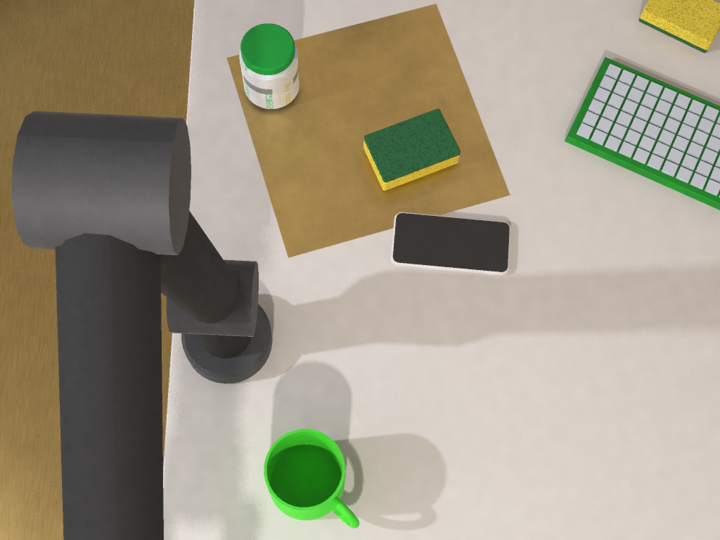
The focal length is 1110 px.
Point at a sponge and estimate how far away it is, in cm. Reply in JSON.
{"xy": [411, 149], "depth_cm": 135.8}
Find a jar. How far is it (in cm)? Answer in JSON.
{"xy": [269, 66], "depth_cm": 131.6}
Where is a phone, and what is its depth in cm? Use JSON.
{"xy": [451, 243], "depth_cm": 134.1}
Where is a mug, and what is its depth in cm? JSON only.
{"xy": [307, 477], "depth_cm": 124.7}
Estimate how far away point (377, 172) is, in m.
1.364
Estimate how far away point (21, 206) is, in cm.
60.2
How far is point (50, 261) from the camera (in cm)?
211.2
